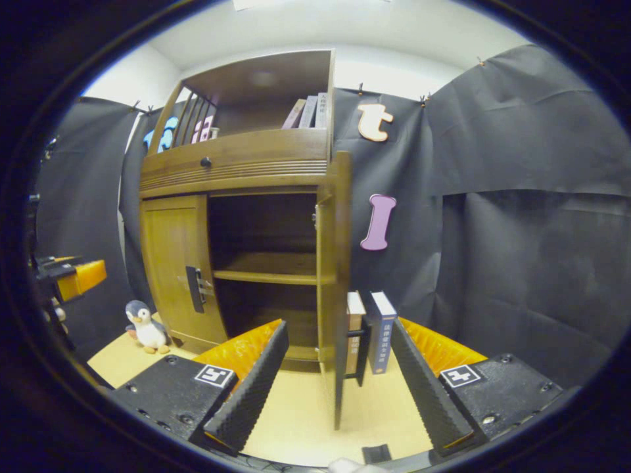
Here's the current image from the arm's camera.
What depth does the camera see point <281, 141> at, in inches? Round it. 16 inches.
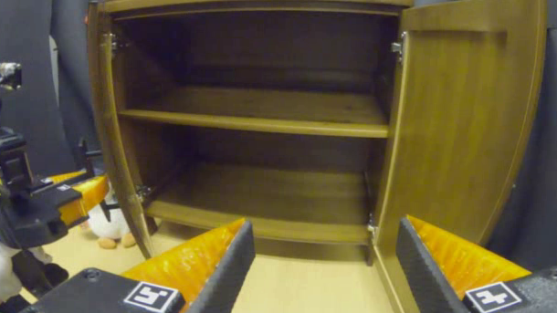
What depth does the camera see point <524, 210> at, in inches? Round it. 28 inches.
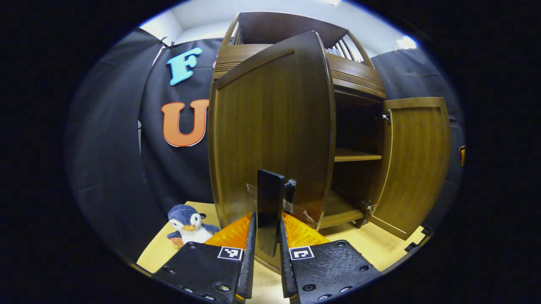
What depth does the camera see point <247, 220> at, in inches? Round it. 4 inches.
